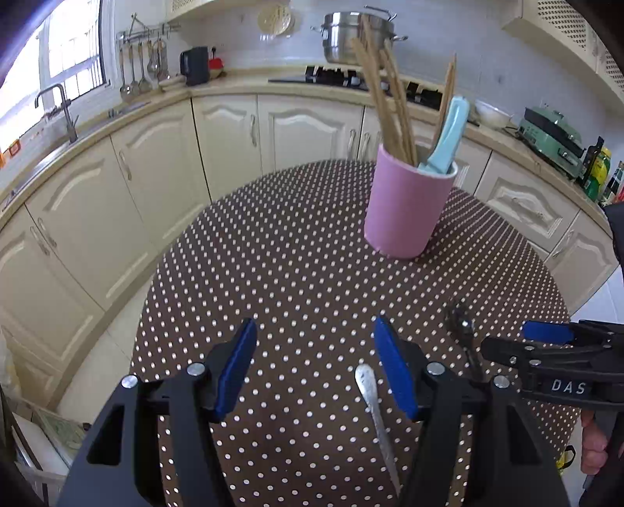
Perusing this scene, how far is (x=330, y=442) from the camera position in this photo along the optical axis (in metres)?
0.141

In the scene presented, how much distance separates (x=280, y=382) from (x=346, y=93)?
29.64 inches

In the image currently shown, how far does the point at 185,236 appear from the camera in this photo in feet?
0.889

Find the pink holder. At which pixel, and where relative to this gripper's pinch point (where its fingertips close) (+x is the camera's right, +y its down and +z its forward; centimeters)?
(410, 207), offset (9.0, -8.5, 7.8)

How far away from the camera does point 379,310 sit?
0.218 m

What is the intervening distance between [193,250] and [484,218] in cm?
44.5

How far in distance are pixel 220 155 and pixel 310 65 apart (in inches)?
23.38

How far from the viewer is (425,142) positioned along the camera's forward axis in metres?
0.602

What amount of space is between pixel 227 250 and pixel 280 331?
116 millimetres

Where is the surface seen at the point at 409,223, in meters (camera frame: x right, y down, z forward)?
(0.094, -0.037, 0.223)

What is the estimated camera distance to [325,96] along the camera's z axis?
0.632 metres

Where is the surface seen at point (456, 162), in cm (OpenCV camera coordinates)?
(43.4, -30.2, 59.2)

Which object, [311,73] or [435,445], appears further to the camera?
[311,73]

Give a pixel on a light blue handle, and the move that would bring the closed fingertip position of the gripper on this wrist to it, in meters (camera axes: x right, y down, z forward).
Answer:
[449, 137], offset (0.140, -0.164, 0.065)

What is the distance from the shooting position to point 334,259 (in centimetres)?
25.7

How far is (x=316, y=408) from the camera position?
0.521 ft

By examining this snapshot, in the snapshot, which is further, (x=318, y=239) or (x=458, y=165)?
(x=458, y=165)

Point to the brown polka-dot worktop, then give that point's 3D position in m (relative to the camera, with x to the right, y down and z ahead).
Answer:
(296, 250), at (-0.019, -0.012, 0.265)

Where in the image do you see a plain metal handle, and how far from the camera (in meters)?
(376, 413), 0.155 meters

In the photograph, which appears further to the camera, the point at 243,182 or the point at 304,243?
the point at 243,182

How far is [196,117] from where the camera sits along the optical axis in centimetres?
90.5
